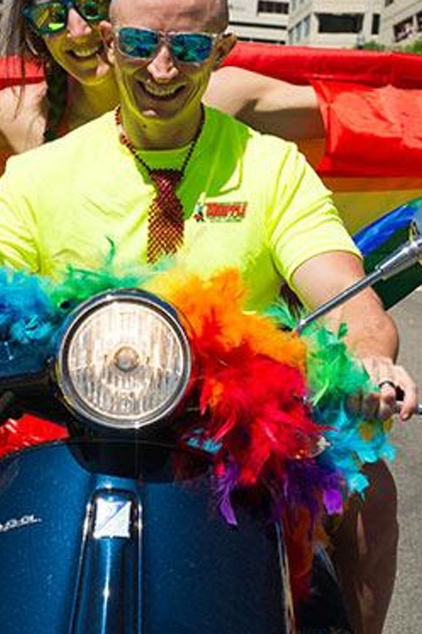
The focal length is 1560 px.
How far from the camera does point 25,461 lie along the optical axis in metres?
2.23

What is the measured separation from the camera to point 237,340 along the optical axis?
224 centimetres

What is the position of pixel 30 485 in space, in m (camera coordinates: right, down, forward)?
(-0.25, 0.24, 2.19)

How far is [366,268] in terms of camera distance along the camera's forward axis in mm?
4313

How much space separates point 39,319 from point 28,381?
0.11m

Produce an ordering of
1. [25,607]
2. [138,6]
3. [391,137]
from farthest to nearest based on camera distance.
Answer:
[391,137] → [138,6] → [25,607]

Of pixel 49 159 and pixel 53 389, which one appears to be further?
pixel 49 159

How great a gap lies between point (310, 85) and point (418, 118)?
36 cm

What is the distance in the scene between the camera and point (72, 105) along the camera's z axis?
3.95m

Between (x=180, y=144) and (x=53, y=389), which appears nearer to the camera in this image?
(x=53, y=389)

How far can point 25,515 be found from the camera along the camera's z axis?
2.17 meters

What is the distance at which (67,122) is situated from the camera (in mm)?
3949

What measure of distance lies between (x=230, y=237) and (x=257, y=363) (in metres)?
0.59

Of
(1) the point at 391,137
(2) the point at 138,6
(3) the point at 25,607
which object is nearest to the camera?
(3) the point at 25,607

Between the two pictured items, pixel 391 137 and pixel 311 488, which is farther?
pixel 391 137

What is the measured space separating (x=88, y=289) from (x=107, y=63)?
1494 mm

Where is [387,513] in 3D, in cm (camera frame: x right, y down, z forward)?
(34, 37, 302)

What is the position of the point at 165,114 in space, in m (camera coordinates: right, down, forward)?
(-0.08, -0.36, 2.79)

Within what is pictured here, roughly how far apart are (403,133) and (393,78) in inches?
6.8

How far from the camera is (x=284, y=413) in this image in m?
2.24

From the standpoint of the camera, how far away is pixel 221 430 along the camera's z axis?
218 cm

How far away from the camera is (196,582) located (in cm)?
212

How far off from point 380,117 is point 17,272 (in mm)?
2463
